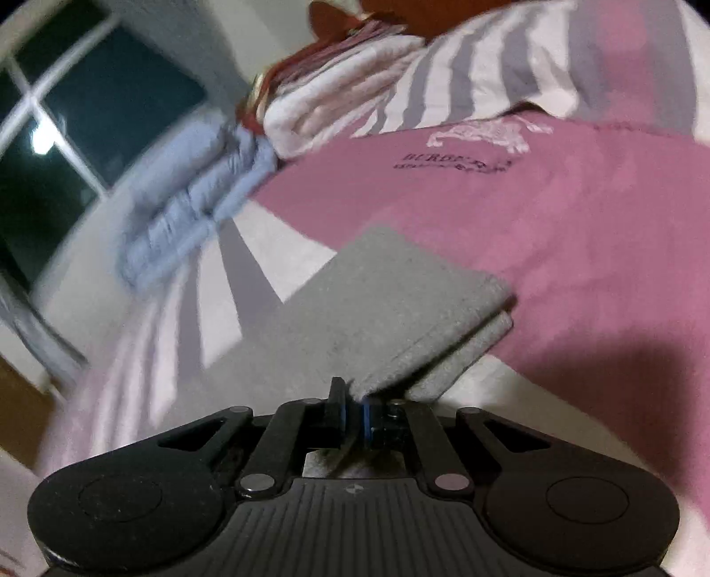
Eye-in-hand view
Which object has the greater depth, point (612, 235) or point (234, 265)?
A) point (234, 265)
B) point (612, 235)
Answer: A
Not the pixel distance, the real one: how far is point (612, 235) from point (234, 265)?
A) 327mm
B) 678mm
C) 1407mm
D) 2918mm
Answer: A
Give the depth of point (633, 326) relative to the camera.
A) 40mm
B) 82mm
C) 57mm
Answer: B
What's the range from the camera to point (81, 285)?
A) 2740mm
B) 1280mm
C) 875mm
D) 1873mm
Answer: B
Estimate the distance from the camera to point (484, 320).
A) 179mm
B) 118mm
Answer: B
Tell me the distance from the viewpoint to point (265, 183).
A) 56mm
B) 121mm
C) 554mm
D) 259mm
Answer: C
Estimate how far from the lens point (257, 270) is.
A) 286mm
B) 111mm
C) 179mm
Answer: A
